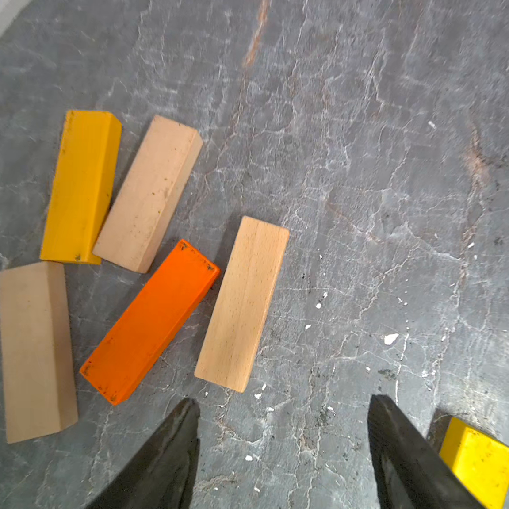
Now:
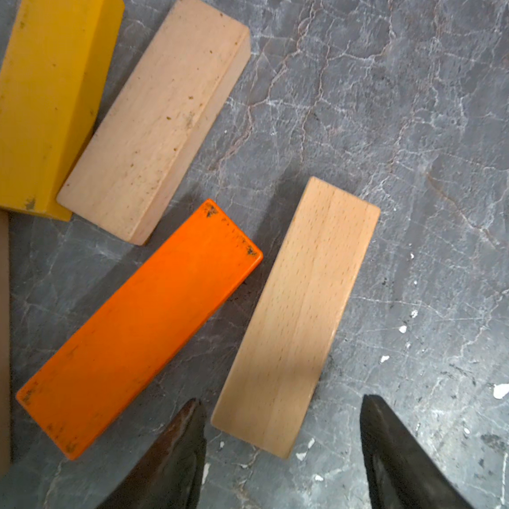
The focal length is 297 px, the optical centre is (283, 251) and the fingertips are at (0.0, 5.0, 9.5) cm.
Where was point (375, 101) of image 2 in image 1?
[287, 158]
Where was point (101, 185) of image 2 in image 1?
[117, 240]
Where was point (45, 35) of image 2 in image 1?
[77, 155]
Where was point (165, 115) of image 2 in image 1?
[151, 192]
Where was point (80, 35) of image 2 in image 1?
[97, 152]
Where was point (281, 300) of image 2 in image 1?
[231, 295]
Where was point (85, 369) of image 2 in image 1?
[117, 351]
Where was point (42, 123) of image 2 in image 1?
[80, 208]
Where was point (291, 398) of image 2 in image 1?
[241, 354]
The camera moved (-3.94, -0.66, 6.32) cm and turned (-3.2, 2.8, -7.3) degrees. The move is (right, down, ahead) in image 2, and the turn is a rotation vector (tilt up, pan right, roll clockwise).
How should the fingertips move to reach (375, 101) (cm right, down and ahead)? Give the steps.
Match in image 1: (287, 158)
Lens distortion: small
Corrected for the turn = (287, 158) rotated by (3.2, -2.8, 7.3) degrees = (286, 140)
Parallax in x = 286 − 375 = -89 px
Pixels from centre = 286 − 283 = 3 px
Depth = (focal length × move right − pixels from centre × move ahead) / parallax = (297 × (-3.94) − 3 × 6.32) / (-89) = (-1170.18 − 18.96) / (-89) = -1189.14 / (-89) = 13.4 cm
Right of the camera ≈ 4.2 cm
Down from the camera ≈ -6.3 cm
From the fingertips = (right, down, depth) − fingertips = (4.2, -6.3, 13.4) − (0.0, 5.0, 9.5) = (4.2, -11.3, 3.9) cm
Would the fingertips close on that exact spot? no
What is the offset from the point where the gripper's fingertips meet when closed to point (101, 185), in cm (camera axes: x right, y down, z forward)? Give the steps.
Match in image 1: (117, 240)
Lens distortion: small, but non-square pixels can throw off triangulation
Depth ≈ 10.5 cm
Right of the camera = (x − centre x) × depth / focal length = (101 − 283) × 10.5 / 297 = -6.4 cm
Down from the camera = (y − centre y) × depth / focal length = (185 − 251) × 10.5 / 297 = -2.3 cm
From the fingertips = (right, down, depth) − fingertips = (-6.4, -2.3, 10.5) − (0.0, 5.0, 9.5) = (-6.4, -7.3, 1.0) cm
Would the fingertips close on that exact spot? no
